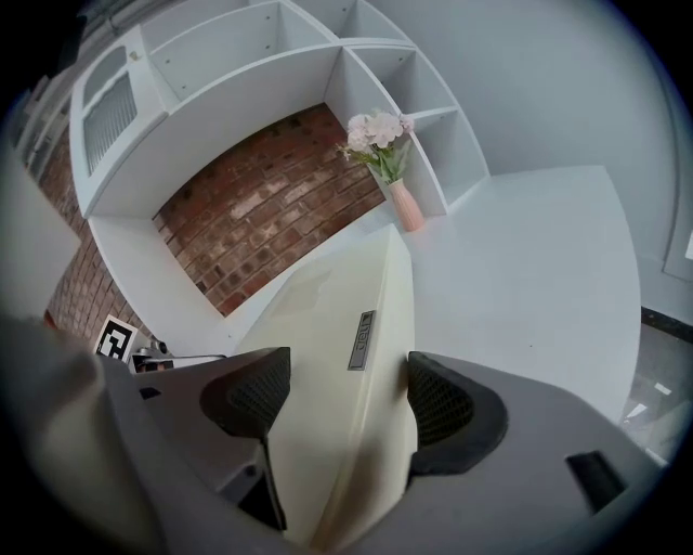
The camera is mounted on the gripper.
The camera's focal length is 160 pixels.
> Say the depth of the red brick wall near [271, 222]. Give it in m.
Depth: 0.527 meters.
> Could you work out the distance between the point at [461, 350] and the red brick wall near [271, 222] (m)?
Around 0.601 meters.
> Quick one: depth of the point at [351, 184] (m)?
About 0.588 meters.
> The point at [415, 227] and the point at [483, 198]: distance (m)?
The distance is about 0.200 meters.
> In this picture, how far from the camera is the point at [461, 350] (m)?
Close to 0.129 meters.
> How much farther from the camera is the point at [317, 221] than the point at [415, 227] (m)?
The gap is 0.183 meters.
> Give the 3D distance separating the point at [317, 221] and the point at [414, 177]. Give it in m.
0.354 meters
